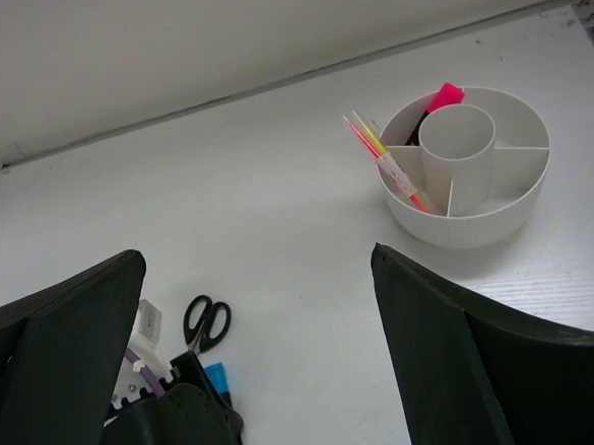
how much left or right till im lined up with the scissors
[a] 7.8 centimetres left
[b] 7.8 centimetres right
a
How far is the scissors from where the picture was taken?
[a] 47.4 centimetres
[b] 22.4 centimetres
a
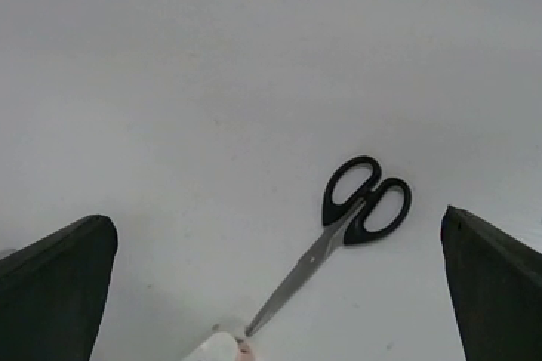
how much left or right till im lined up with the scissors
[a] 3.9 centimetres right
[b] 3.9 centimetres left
a
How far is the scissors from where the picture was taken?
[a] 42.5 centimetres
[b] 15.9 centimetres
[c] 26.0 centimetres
a
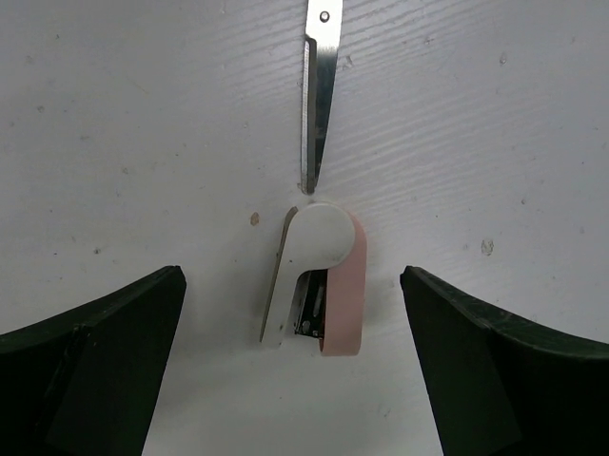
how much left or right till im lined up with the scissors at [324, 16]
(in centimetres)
1.3 centimetres right
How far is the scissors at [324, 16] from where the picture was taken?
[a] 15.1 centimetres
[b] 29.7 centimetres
a
